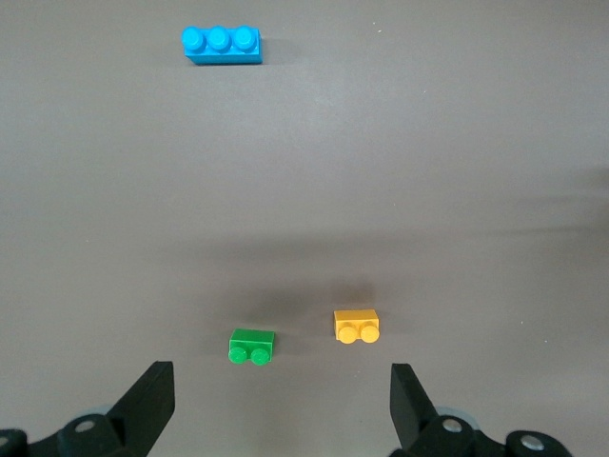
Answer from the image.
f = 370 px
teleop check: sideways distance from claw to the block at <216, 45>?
left 10.2 cm

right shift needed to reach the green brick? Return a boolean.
false

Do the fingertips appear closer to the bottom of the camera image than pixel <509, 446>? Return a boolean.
false

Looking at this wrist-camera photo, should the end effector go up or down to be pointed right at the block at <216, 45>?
up

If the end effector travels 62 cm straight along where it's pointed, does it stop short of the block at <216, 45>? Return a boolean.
false

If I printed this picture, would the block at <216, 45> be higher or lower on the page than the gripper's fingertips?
higher

